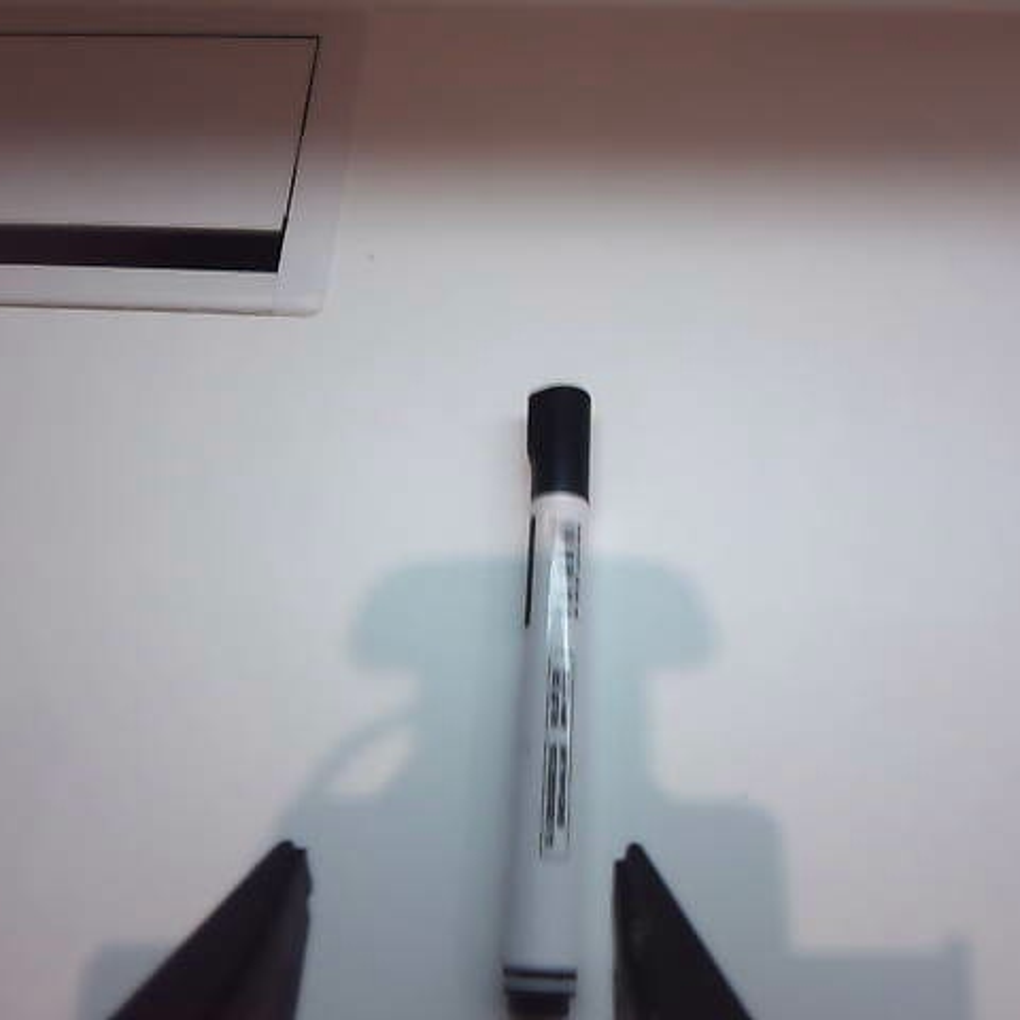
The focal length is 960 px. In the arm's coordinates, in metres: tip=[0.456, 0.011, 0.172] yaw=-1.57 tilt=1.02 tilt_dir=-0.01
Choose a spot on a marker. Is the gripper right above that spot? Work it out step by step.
Marker: pixel (540, 897)
Where the gripper would land: (513, 944)
Error right in the picture: about 0.006 m
Error up in the picture: about 0.009 m
Picture right, in the arm's axes = (cos(yaw), sin(yaw)) = (cos(-1.57), sin(-1.57)) = (0.001, -1.000)
Picture up, in the arm's axes = (-sin(yaw), cos(yaw)) = (1.000, 0.001)
Move = error right * picture right + error up * picture up = 0.006 * (0.001, -1.000) + 0.009 * (1.000, 0.001) = (0.009, -0.006) m
Goal = tip + move = (0.456, 0.011) + (0.009, -0.006) = (0.465, 0.005) m
Length of the move = sqrt(0.009^2 + (-0.006)^2) = 0.011 m
Lined up (within 0.02 m)? 0.011 < 0.02, so yes
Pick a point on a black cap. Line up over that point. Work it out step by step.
Black cap: pixel (559, 409)
Where the gripper would land: (513, 944)
Error right in the picture: about 0.008 m
Error up in the picture: about 0.127 m
Picture right, in the arm's axes = (cos(yaw), sin(yaw)) = (cos(-1.57), sin(-1.57)) = (0.001, -1.000)
Picture up, in the arm's axes = (-sin(yaw), cos(yaw)) = (1.000, 0.001)
Move = error right * picture right + error up * picture up = 0.008 * (0.001, -1.000) + 0.127 * (1.000, 0.001) = (0.127, -0.008) m
Goal = tip + move = (0.456, 0.011) + (0.127, -0.008) = (0.583, 0.003) m
Length of the move = sqrt(0.127^2 + (-0.008)^2) = 0.127 m
Lined up before the move (within 0.02 m)? 0.127 >= 0.02, so no
